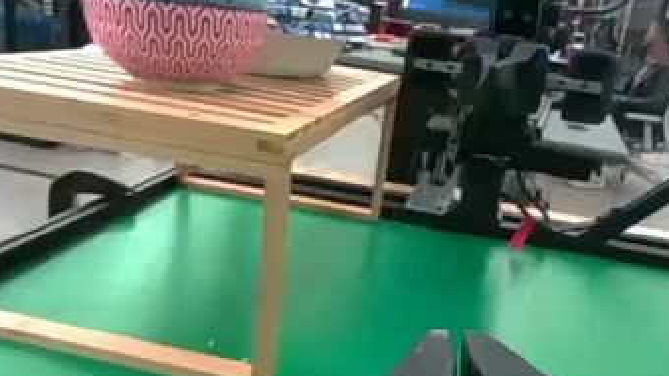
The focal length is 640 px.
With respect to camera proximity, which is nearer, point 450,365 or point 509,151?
point 450,365

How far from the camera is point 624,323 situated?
21.50 inches

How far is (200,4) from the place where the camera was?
40.3 centimetres

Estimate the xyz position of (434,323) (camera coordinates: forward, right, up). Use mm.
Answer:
(512, 82, -111)

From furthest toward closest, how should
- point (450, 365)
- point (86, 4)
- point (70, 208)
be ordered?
point (70, 208)
point (86, 4)
point (450, 365)

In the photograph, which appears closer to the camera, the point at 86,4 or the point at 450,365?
the point at 450,365

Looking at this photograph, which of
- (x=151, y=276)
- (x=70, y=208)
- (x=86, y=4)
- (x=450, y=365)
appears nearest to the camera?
(x=450, y=365)

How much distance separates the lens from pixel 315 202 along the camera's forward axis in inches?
29.93

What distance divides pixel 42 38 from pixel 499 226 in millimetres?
4211

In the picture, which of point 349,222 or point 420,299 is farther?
point 349,222

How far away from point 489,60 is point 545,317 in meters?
0.23

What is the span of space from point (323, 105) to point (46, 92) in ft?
0.56

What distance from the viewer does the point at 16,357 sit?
0.42 metres

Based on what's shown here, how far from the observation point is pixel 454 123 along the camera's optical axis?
0.70 meters

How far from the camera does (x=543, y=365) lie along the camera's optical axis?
18.21 inches

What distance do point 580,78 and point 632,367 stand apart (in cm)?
24.9

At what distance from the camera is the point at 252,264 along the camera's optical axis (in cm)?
58.8

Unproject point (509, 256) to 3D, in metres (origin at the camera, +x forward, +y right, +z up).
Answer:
(0.680, 0.191, -0.074)

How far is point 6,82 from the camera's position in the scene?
0.39m

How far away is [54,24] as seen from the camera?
4.30 m

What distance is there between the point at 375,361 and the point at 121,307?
19.4cm

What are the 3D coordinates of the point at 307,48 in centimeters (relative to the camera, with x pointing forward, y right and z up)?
(53.6, -2.0, 11.2)

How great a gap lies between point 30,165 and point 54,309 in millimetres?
3345
